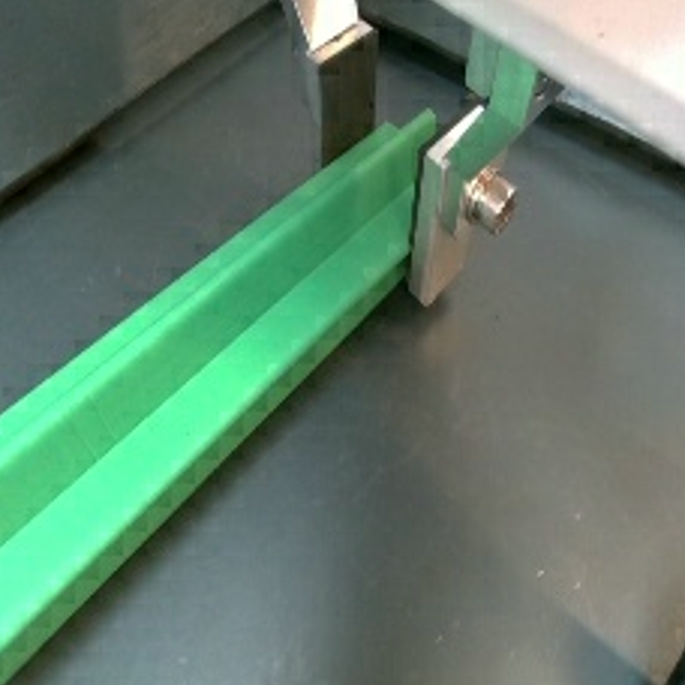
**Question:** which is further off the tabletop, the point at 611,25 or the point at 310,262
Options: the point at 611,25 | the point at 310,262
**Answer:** the point at 611,25

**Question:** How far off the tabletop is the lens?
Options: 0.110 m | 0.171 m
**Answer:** 0.110 m

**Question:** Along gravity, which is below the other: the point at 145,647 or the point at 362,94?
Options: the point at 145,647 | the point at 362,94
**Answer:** the point at 145,647

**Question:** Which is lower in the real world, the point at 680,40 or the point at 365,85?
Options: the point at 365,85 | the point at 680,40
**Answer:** the point at 365,85

